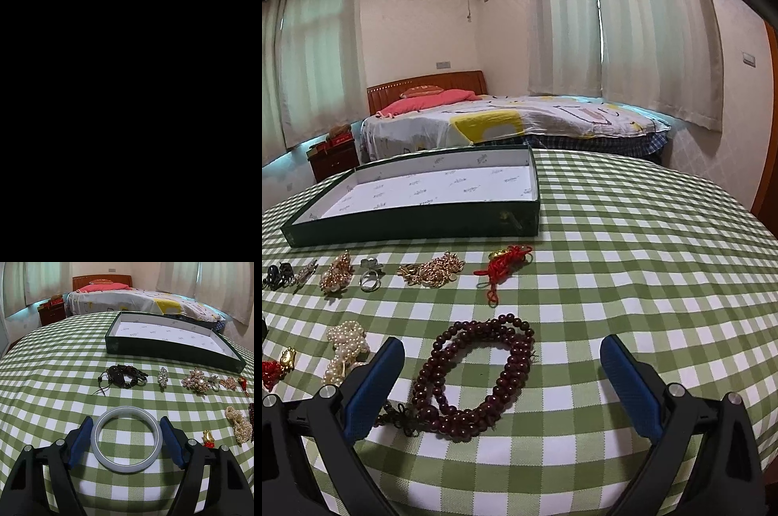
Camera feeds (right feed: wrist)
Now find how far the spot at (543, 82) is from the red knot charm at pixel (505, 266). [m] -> About 2.206 m.
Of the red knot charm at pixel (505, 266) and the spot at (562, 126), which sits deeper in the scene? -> The spot at (562, 126).
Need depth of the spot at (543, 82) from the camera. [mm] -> About 1721 mm.
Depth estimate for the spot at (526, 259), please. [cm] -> About 19.2 cm.
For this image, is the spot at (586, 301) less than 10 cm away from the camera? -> No.
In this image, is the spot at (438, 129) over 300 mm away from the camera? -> Yes.
